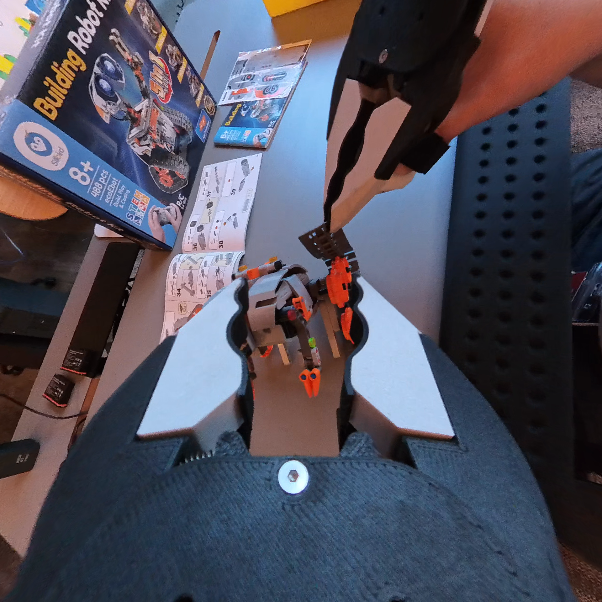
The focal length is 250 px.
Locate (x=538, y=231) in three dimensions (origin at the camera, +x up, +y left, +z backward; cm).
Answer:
(6.7, -22.9, -24.3)

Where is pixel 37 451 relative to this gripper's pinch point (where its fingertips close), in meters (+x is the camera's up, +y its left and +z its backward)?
(-0.270, 0.448, -0.277)

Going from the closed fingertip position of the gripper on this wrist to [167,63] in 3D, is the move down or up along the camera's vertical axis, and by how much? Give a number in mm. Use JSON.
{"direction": "up", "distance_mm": 360}

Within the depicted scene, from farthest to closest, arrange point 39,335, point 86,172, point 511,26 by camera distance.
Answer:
point 39,335 → point 86,172 → point 511,26

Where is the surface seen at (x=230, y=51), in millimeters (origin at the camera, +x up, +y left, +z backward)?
(538, 152, -544)

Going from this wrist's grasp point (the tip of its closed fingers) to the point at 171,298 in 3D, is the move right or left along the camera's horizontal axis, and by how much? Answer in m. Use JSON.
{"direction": "left", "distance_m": 0.205}

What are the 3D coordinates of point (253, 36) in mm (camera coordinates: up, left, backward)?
(551, 98, -527)

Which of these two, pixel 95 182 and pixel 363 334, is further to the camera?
pixel 95 182

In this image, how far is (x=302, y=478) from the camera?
51 millimetres

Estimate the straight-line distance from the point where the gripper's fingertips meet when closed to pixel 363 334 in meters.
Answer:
0.07

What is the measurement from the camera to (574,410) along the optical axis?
0.29 metres

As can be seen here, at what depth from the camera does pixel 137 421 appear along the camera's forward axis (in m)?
0.06

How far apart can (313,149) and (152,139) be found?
0.25 m

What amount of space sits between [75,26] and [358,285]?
0.46 meters

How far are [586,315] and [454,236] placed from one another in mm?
176

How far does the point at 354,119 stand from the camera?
17.5 cm

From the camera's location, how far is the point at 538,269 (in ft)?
0.77

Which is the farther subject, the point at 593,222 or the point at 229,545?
the point at 593,222

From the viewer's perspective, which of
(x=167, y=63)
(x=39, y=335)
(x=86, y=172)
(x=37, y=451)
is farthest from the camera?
(x=39, y=335)

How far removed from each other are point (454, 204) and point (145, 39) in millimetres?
487

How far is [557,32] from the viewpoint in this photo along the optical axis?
132 mm

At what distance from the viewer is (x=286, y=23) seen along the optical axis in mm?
501

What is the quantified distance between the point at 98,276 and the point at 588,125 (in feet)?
5.25

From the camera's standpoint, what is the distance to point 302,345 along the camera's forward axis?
0.20 meters

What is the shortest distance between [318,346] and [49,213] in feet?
1.37

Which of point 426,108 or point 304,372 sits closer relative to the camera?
point 426,108

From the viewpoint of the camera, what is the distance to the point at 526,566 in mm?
42
